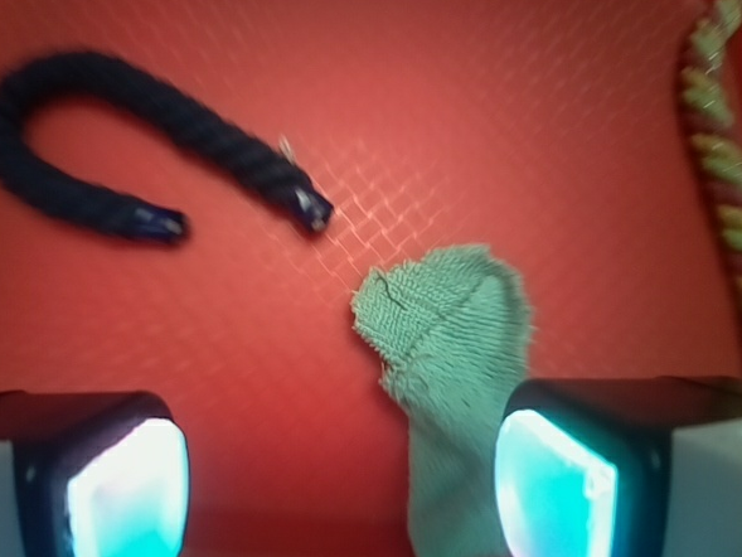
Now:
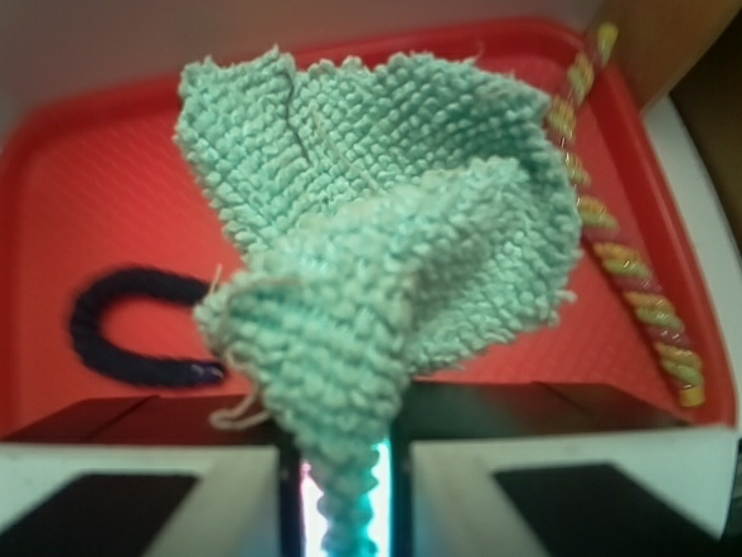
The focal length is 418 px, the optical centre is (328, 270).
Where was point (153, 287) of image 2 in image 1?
[112, 86]
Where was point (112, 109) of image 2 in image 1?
out of view
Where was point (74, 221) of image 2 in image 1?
out of view
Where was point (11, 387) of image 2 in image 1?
out of view
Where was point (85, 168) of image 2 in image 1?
out of view
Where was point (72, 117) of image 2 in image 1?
out of view
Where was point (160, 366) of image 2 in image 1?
[92, 196]
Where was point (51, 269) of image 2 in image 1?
out of view
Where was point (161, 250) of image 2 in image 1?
[140, 43]
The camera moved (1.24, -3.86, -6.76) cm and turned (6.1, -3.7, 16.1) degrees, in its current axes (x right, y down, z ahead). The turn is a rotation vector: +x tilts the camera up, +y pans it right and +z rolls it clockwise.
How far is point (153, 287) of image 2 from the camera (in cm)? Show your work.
Same point in image 1: (112, 86)
Lens distortion: too large to triangulate
Depth by eye: about 23.1 cm
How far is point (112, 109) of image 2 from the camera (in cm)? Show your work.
Same point in image 1: out of view, so can't triangulate
Depth by eye: about 26.0 cm
